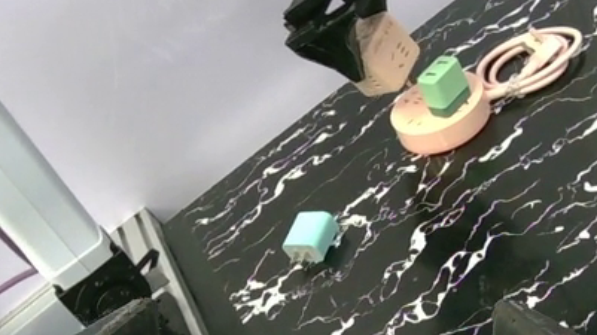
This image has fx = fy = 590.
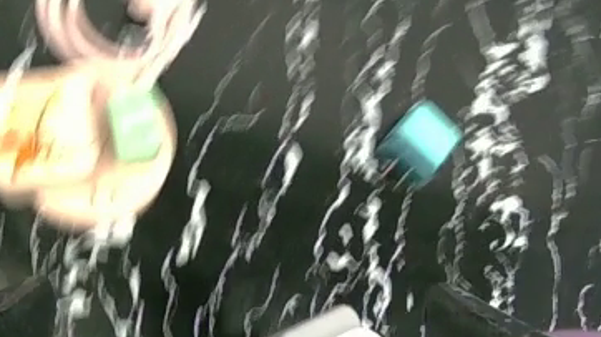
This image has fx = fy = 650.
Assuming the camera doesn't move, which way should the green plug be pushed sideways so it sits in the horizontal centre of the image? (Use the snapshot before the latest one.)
left
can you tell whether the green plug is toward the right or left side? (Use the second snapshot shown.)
left
